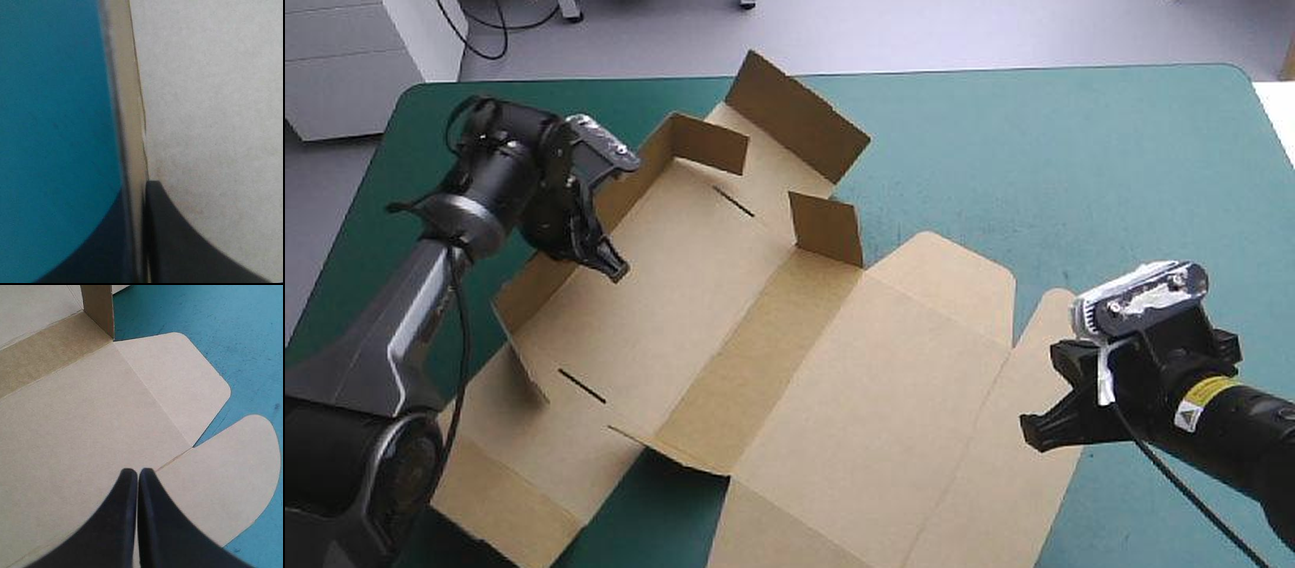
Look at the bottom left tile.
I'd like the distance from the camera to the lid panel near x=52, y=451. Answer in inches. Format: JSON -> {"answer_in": 13.1}
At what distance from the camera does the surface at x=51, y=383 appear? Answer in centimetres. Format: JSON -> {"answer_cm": 37.3}
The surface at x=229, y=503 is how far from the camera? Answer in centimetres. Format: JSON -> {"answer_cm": 32.3}
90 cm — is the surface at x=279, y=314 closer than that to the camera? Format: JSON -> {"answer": true}
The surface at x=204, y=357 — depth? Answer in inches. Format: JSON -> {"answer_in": 16.3}
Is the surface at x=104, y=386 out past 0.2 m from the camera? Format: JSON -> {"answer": true}
